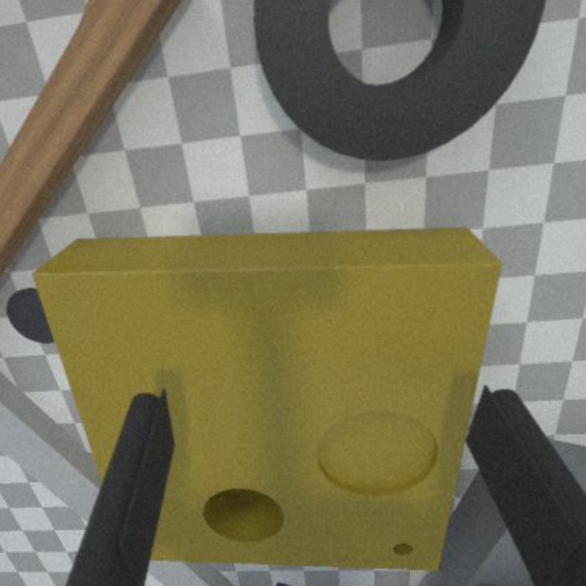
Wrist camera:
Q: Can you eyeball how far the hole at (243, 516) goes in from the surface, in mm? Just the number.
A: 22
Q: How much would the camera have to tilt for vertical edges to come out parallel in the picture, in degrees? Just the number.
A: 63
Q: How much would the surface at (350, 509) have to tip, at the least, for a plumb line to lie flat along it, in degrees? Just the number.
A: 90
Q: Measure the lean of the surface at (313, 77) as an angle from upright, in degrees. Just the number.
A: 90
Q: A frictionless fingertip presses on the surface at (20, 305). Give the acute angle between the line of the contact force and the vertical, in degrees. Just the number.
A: 0
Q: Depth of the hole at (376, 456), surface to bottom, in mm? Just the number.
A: 3
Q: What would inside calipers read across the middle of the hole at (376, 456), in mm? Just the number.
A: 43
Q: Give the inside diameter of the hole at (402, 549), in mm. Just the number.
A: 8
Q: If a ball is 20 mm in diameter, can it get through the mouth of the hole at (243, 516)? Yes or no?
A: yes
